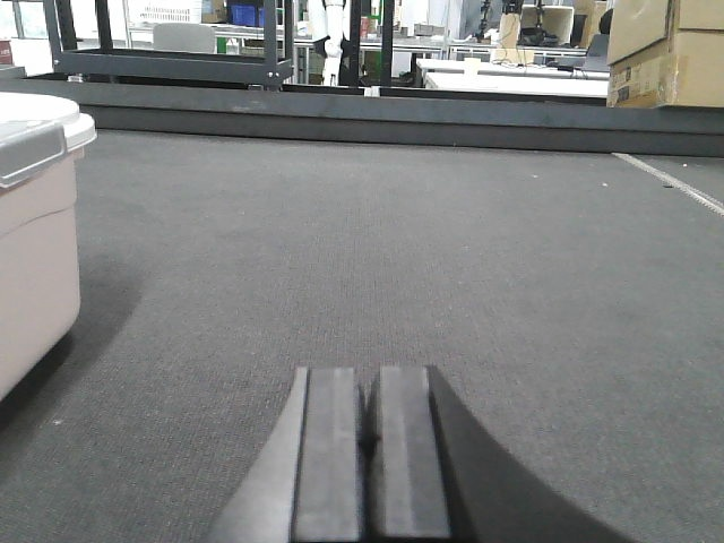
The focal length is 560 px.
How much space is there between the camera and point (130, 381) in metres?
0.35

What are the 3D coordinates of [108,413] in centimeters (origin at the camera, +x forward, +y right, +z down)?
(32.2, -14.5, 9.2)

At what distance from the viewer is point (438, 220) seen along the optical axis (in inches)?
25.78

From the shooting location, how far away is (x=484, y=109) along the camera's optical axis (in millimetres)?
1001

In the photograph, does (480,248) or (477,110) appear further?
(477,110)

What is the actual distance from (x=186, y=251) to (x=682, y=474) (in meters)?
0.43

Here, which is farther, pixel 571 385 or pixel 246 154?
pixel 246 154

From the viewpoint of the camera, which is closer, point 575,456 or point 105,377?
point 575,456

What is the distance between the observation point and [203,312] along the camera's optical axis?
1.426 ft

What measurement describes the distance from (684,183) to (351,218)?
52.8cm

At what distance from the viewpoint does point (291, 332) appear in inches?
16.31

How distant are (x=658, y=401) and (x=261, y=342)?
0.26m

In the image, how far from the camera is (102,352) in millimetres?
378

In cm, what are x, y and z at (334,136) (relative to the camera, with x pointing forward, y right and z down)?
(101.9, -4.9, -21.2)

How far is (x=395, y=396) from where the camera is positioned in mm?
100

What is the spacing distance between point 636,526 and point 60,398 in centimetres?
31.6

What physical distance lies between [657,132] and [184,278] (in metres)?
0.89

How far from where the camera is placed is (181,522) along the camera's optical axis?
0.847 feet

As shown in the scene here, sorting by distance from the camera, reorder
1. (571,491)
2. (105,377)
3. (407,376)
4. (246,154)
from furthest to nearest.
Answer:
(246,154) > (105,377) > (571,491) > (407,376)

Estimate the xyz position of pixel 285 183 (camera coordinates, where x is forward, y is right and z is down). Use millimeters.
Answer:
(761, -103, -94)

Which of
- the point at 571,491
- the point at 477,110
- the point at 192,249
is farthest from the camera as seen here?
the point at 477,110

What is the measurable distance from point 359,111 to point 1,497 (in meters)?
0.84

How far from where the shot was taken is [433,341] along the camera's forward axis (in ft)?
1.34
